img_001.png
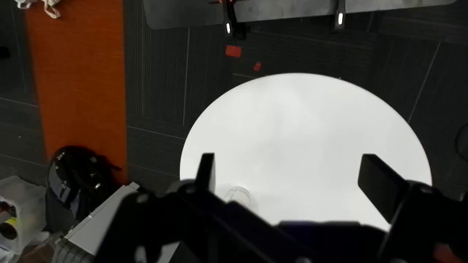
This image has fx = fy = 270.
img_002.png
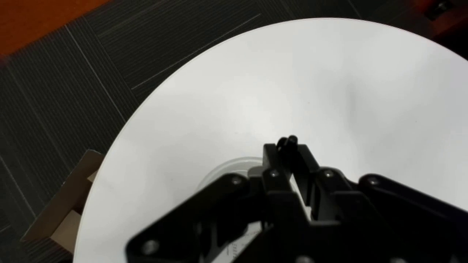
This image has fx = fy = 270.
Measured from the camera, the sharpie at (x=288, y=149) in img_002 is 6.5 in away.
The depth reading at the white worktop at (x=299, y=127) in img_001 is 24.0 in.
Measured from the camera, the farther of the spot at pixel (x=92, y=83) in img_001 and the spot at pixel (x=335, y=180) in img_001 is the spot at pixel (x=92, y=83) in img_001.
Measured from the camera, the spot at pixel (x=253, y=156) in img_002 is 12.4 in away.
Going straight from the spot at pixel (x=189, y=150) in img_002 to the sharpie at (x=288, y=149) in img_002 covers 6.8 in.
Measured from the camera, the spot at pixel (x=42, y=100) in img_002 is 39.1 in away.
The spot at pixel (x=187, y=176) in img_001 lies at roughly 28.7 in from the camera.
